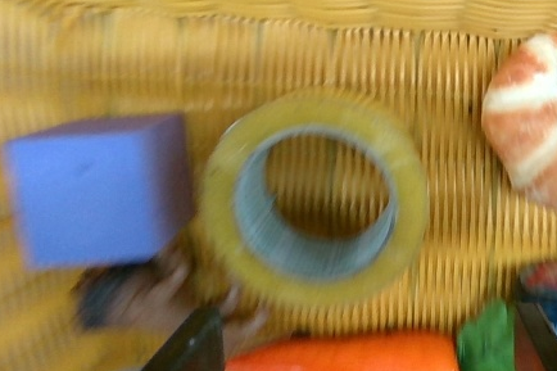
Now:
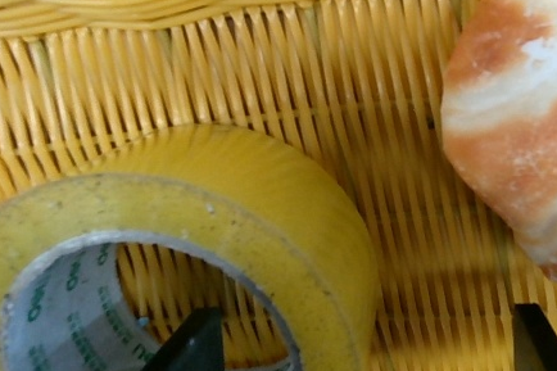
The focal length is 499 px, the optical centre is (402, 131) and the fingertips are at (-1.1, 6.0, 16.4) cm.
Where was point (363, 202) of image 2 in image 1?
[422, 149]
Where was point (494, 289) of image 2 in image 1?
[486, 210]
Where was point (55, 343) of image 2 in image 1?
[251, 188]
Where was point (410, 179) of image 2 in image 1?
[451, 139]
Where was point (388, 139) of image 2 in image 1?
[445, 114]
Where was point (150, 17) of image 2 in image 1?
[330, 22]
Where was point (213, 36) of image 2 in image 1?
[360, 38]
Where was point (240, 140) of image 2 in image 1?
[368, 98]
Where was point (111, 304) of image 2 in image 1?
[263, 182]
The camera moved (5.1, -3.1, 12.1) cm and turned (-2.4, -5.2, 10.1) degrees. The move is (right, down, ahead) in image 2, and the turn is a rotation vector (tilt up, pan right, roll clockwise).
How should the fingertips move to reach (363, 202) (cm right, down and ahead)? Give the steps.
Match in image 1: (422, 149)
Lens distortion: small
Without the rotation = (422, 149) rotated by (2.4, 5.2, -10.1) degrees = (468, 120)
Parallax in x = 468 - 363 = 105 px
Pixels from centre = 468 - 402 = 66 px
Depth = (focal length * move right - pixels from centre * move ahead) / parallax = (499 * 5.1 - 66 * 12.1) / 105 = (2544.9 - 798.6) / 105 = 1746.3 / 105 = 16.6 cm
Right of the camera = (x - centre x) * depth / focal length = (363 - 402) * 16.6 / 499 = -1.3 cm
Down from the camera = (y - centre y) * depth / focal length = (202 - 131) * 16.6 / 499 = 2.4 cm
Offset = (right, down, depth) - fingertips = (-1.3, 2.4, 16.6) - (-1.1, 6.0, 16.4) = (-0.2, -3.6, 0.2) cm
Between the fingers? no
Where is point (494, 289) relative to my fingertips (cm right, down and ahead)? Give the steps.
Match in image 1: (486, 210)
Lens distortion: small
Without the rotation = (486, 210) rotated by (2.4, 5.2, -10.1) degrees = (544, 170)
Parallax in y = 170 - 289 = -119 px
Pixels from centre = 170 - 131 = 39 px
Depth = (focal length * move down - pixels from centre * move ahead) / parallax = (499 * (-3.1) - 39 * 12.1) / (-119) = (-1546.9 - 471.9) / (-119) = -2018.8 / (-119) = 17.0 cm
Right of the camera = (x - centre x) * depth / focal length = (494 - 402) * 17.0 / 499 = 3.1 cm
Down from the camera = (y - centre y) * depth / focal length = (289 - 131) * 17.0 / 499 = 5.4 cm
Offset = (right, down, depth) - fingertips = (3.1, 5.4, 17.0) - (-1.1, 6.0, 16.4) = (4.2, -0.6, 0.6) cm
Between the fingers? maybe
